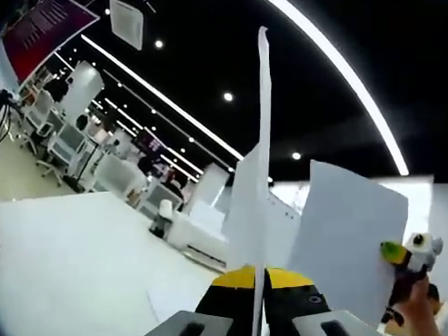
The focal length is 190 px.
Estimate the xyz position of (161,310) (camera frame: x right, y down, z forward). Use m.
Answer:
(-0.131, 0.256, 0.271)

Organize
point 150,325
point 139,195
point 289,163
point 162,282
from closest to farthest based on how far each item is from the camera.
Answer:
point 150,325 → point 162,282 → point 139,195 → point 289,163

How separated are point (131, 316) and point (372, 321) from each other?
1.219ft

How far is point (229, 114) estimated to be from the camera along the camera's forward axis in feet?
12.060

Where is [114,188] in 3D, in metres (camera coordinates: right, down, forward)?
(-1.325, 0.220, 2.027)

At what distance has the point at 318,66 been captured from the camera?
1797mm

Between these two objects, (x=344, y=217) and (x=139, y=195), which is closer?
(x=344, y=217)

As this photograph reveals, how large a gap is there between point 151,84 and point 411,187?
5.162 metres

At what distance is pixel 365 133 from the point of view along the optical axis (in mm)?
2109

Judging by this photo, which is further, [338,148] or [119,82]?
[119,82]

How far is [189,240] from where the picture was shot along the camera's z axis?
83.4 centimetres

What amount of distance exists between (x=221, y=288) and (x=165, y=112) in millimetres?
5453

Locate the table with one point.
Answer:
[68,277]

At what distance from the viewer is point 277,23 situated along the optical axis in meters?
1.609

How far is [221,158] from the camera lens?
5.494 meters

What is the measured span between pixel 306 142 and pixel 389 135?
69.06 inches

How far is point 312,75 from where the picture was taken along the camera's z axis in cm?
196.6

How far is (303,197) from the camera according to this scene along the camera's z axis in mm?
3789
